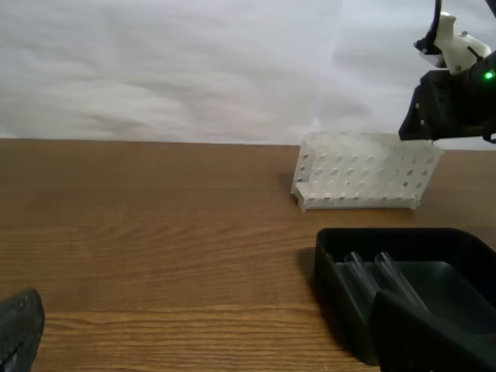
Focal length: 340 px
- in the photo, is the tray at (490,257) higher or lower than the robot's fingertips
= higher
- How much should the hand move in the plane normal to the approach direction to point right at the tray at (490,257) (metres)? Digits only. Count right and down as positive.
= [+0.281, +0.143]
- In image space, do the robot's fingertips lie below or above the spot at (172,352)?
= above
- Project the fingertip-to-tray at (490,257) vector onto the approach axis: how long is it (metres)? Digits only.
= 0.220
